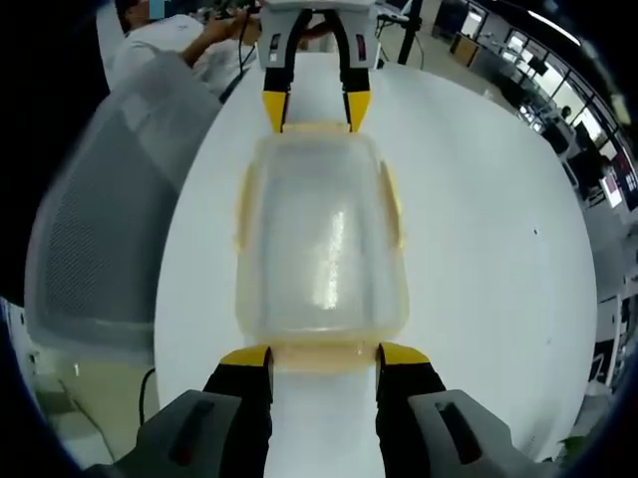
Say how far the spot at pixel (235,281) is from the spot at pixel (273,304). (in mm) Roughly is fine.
59
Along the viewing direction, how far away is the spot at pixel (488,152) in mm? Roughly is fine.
300
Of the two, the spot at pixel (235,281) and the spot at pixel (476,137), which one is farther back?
spot at pixel (476,137)
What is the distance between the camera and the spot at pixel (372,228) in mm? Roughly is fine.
201
